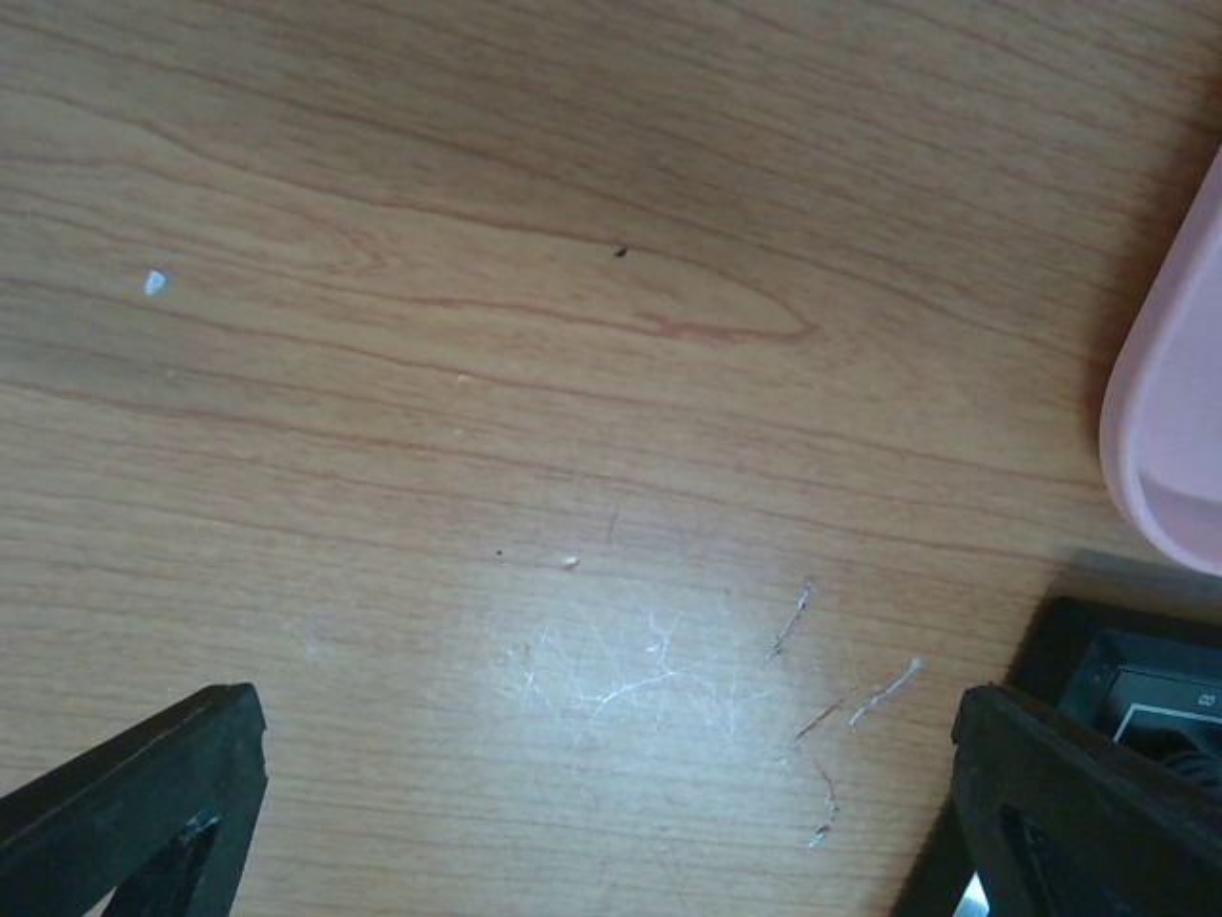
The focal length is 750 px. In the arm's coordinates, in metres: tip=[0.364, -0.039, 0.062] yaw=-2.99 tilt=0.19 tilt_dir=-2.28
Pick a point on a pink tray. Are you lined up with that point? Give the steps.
Pink tray: at (1159, 430)
Where the gripper would land: (572, 565)
Error right in the picture ≈ 0.116 m
Error up in the picture ≈ 0.023 m
Picture right, in the arm's axes = (cos(yaw), sin(yaw)) = (cos(-2.99), sin(-2.99)) = (-0.989, -0.151)
Picture up, in the arm's axes = (-sin(yaw), cos(yaw)) = (0.151, -0.989)
Move = error right × picture right + error up × picture up = 0.116 × (-0.989, -0.151) + 0.023 × (0.151, -0.989) = (-0.111, -0.040) m
New position = tip + move = (0.364, -0.039) + (-0.111, -0.040) = (0.253, -0.079) m
Distance to move = √((-0.111)² + (-0.040)²) = 0.118 m
Lined up (within 0.02 m)? 0.118 ≥ 0.02, so no
